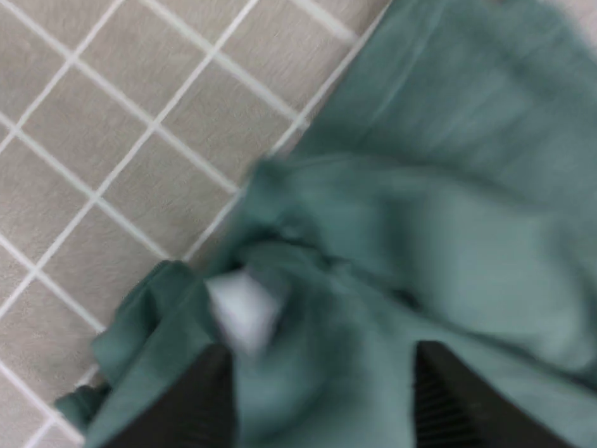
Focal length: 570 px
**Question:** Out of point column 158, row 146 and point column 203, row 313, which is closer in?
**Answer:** point column 203, row 313

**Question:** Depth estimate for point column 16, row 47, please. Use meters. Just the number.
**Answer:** 0.257

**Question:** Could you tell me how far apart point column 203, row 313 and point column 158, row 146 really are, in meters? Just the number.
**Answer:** 0.079

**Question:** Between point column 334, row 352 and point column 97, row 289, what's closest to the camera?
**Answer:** point column 334, row 352

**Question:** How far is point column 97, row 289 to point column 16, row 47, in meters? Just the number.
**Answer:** 0.113

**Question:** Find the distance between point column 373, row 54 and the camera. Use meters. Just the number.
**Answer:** 0.235

